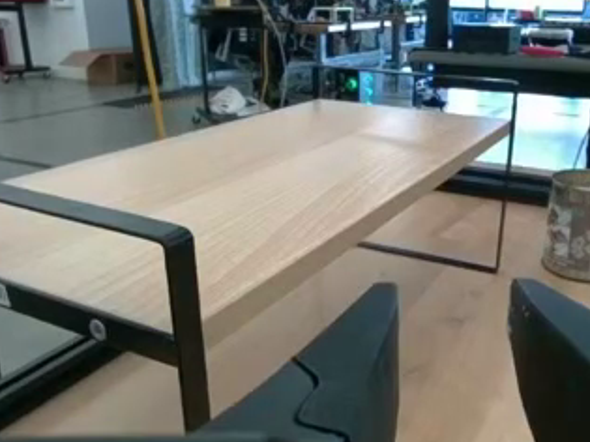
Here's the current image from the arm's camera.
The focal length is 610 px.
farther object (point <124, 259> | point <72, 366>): point <72, 366>
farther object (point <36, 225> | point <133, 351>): point <36, 225>
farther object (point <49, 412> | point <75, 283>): point <49, 412>
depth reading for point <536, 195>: 0.733m
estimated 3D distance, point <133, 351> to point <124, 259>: 0.056m
